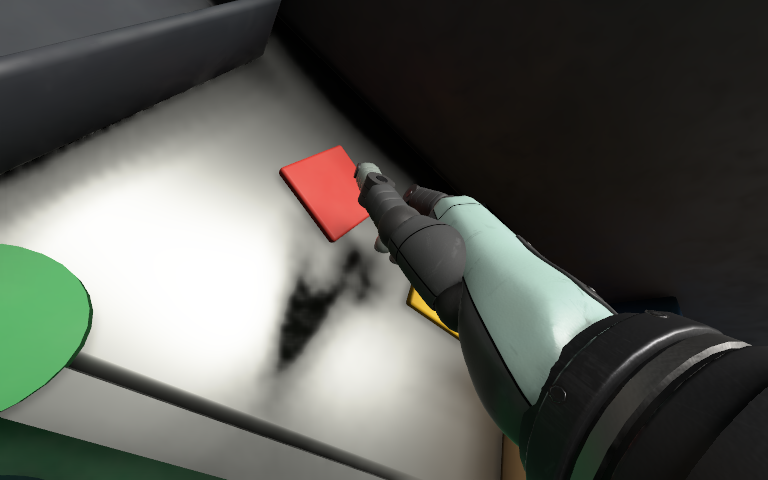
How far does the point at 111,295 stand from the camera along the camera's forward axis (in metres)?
0.14

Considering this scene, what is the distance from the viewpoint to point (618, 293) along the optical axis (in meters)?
0.40

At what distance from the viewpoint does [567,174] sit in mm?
288

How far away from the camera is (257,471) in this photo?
0.14m

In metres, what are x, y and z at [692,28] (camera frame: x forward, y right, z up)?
(0.184, 0.209, 0.143)

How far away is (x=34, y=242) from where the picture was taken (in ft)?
0.41

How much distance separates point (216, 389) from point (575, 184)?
14.22 inches

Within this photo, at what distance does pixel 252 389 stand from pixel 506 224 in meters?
0.34

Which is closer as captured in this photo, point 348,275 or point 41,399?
point 41,399

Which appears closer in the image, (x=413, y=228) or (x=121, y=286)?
(x=413, y=228)

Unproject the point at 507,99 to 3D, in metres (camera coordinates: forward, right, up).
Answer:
(0.251, 0.114, 0.130)

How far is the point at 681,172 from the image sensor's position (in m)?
0.25

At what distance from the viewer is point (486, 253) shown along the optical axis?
0.09 metres

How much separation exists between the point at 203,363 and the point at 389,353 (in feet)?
0.42

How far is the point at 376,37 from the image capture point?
246 mm

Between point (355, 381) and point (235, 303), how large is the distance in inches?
3.91

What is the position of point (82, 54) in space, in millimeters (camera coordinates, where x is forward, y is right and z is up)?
(115, -128, 79)

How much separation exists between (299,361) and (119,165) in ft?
0.51

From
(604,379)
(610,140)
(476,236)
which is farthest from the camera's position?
(610,140)

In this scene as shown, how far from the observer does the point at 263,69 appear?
23.7 centimetres

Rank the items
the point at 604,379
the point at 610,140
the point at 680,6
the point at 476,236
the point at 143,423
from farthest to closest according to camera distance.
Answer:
the point at 610,140 → the point at 680,6 → the point at 143,423 → the point at 476,236 → the point at 604,379

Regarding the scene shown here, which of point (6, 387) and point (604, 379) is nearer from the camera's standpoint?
point (604, 379)

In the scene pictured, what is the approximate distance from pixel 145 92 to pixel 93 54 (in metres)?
0.04
